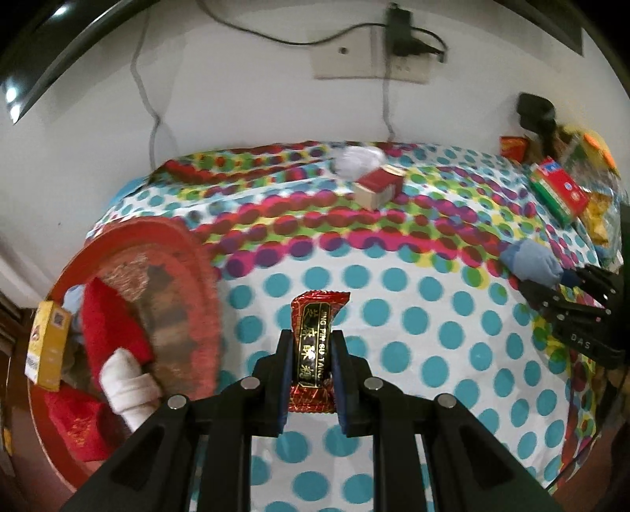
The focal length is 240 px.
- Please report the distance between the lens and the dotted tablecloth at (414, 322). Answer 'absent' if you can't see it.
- The depth is 176 mm.
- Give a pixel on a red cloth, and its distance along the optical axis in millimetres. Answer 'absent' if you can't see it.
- (106, 319), 153 mm
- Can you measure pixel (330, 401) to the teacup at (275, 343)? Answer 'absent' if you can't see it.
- absent
